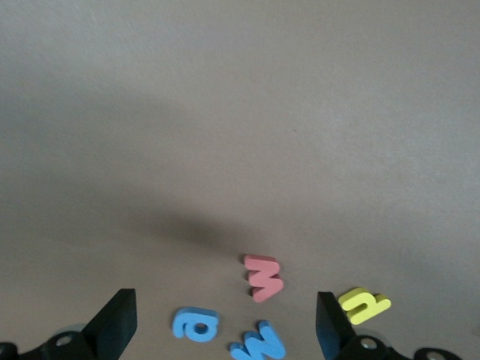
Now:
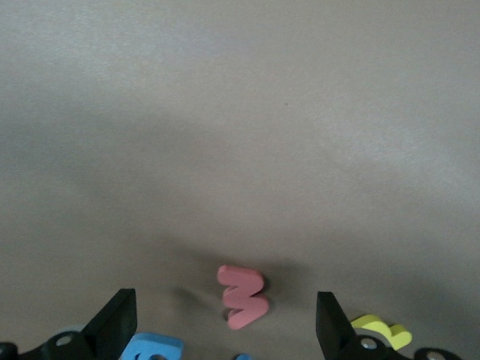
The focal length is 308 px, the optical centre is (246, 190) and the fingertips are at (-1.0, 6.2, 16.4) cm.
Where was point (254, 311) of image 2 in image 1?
[272, 288]
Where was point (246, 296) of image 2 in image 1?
[266, 277]
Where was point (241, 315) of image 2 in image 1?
[263, 291]
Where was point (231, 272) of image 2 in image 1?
[254, 260]
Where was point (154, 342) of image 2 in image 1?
[196, 314]
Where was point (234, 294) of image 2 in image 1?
[257, 276]
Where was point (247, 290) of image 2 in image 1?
[267, 273]
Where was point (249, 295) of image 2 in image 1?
[268, 277]
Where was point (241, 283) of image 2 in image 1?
[263, 268]
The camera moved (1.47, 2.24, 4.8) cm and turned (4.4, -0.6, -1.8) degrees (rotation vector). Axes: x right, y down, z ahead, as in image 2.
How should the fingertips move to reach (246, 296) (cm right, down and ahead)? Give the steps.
Match in image 1: (266, 277)
Lens distortion: small
With the camera's turn undone = (266, 277) rotated by (-4.4, 0.6, 1.8) degrees = (267, 304)
Shift in x = 267 − 246 = 21 px
Pixels from centre = 267 − 246 = 21 px
Depth = (focal length × move right − pixels from centre × move ahead) / shift = (308 × 1.47 − 21 × 4.8) / 21 = (452.76 − 100.8) / 21 = 351.96 / 21 = 16.8 cm
Right of the camera = (x − centre x) × depth / focal length = (246 − 246) × 16.8 / 308 = 0.0 cm
Down from the camera = (y − centre y) × depth / focal length = (296 − 190) × 16.8 / 308 = 5.8 cm
Offset = (right, down, depth) − fingertips = (0.0, 5.8, 16.8) − (-1.0, 6.2, 16.4) = (1.0, -0.4, 0.4) cm
Would the fingertips close on that exact spot? yes
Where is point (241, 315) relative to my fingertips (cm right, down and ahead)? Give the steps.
Match in image 1: (263, 291)
Lens distortion: small
With the camera's turn undone = (263, 291) rotated by (-4.4, 0.6, 1.8) degrees = (263, 319)
Shift in x = 263 − 241 = 22 px
Pixels from centre = 263 − 246 = 17 px
Depth = (focal length × move right − pixels from centre × move ahead) / shift = (308 × 1.47 − 17 × 4.8) / 22 = (452.76 − 81.6) / 22 = 371.16 / 22 = 16.9 cm
Right of the camera = (x − centre x) × depth / focal length = (241 − 246) × 16.9 / 308 = -0.3 cm
Down from the camera = (y − centre y) × depth / focal length = (315 − 190) × 16.9 / 308 = 6.9 cm
Offset = (right, down, depth) − fingertips = (-0.3, 6.9, 16.9) − (-1.0, 6.2, 16.4) = (0.7, 0.7, 0.5) cm
Would the fingertips close on that exact spot? yes
